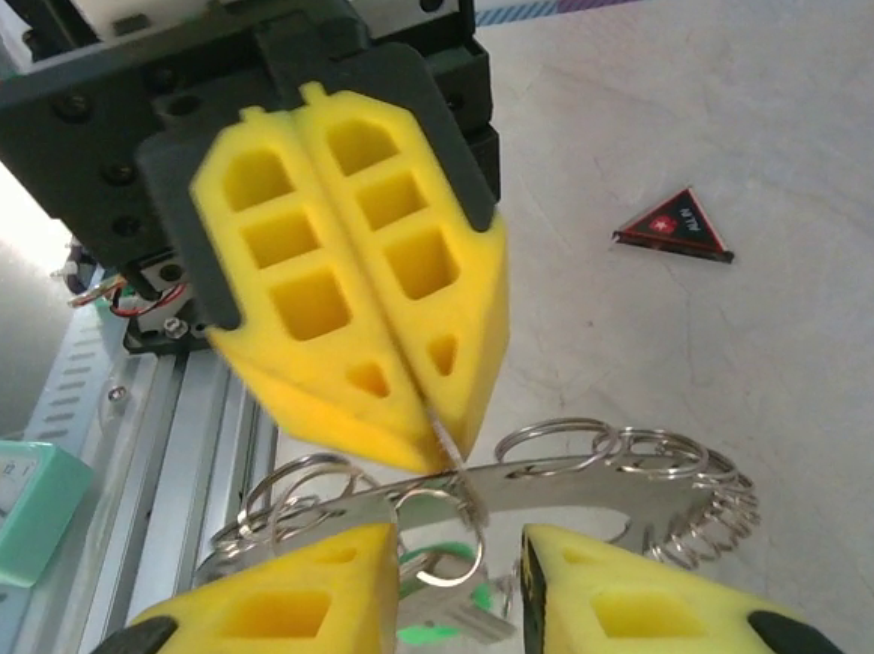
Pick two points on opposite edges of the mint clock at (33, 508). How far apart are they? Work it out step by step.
Actual size ~ 6.3 cm
Edges: (33, 444), (33, 582)
Size in the image = 582 - 444 = 138 px
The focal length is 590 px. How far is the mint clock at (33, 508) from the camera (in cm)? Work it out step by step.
Depth = focal length * actual size / size in the image = 590 * 6.3 / 138 = 26.9 cm
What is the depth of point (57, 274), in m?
0.410
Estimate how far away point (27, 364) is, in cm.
36.4
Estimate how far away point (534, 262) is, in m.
0.365
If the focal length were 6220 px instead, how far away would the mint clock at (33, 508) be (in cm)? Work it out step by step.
Depth = focal length * actual size / size in the image = 6220 * 6.3 / 138 = 284.0 cm
